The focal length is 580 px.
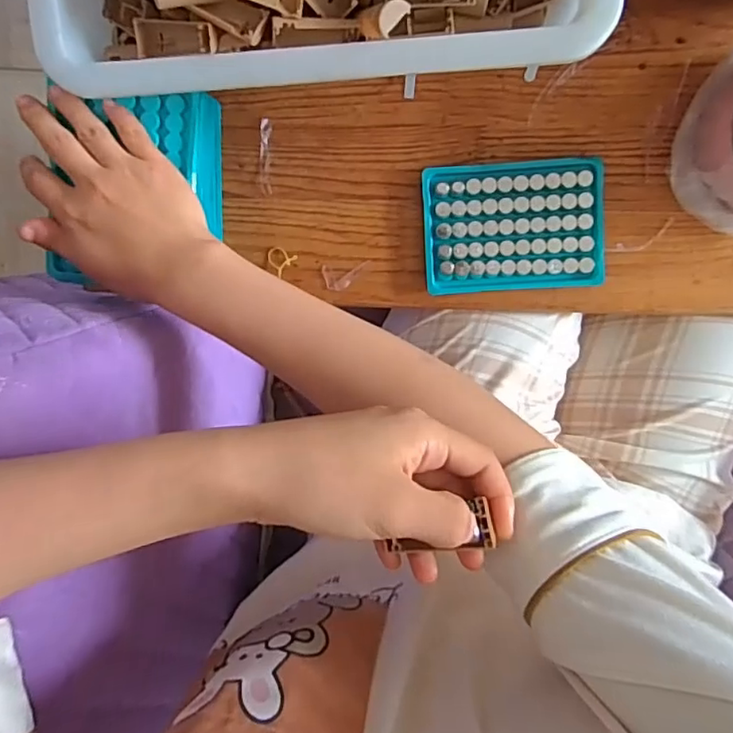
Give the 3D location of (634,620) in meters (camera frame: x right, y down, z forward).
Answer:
(0.103, 0.095, 0.233)

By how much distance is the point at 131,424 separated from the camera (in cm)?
33.7

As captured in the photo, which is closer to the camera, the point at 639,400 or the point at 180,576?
the point at 180,576

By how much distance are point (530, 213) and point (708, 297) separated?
15.5 centimetres

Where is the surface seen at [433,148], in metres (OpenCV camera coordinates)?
(0.050, -0.169, 0.424)

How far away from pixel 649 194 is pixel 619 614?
1.035 ft

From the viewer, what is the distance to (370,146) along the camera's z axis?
0.425 metres

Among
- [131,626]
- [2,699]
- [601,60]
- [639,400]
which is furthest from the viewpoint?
[639,400]

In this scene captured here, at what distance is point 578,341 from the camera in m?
0.499

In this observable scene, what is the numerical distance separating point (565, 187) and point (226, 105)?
10.30 inches

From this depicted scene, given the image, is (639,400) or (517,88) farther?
(639,400)

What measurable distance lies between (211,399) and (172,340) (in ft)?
0.224

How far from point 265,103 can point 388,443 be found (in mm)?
308

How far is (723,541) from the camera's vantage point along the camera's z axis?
583mm

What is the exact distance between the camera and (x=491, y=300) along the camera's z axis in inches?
17.53

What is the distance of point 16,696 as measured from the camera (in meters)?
0.265

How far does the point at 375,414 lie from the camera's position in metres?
0.252

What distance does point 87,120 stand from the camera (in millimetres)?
331

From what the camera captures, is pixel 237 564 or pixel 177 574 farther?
pixel 237 564

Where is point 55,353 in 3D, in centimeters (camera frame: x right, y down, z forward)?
(-15.6, -0.9, 28.6)

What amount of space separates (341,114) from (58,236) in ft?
0.714

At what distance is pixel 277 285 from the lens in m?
0.324

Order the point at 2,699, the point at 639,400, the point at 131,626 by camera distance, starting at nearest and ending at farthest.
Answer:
the point at 2,699
the point at 131,626
the point at 639,400
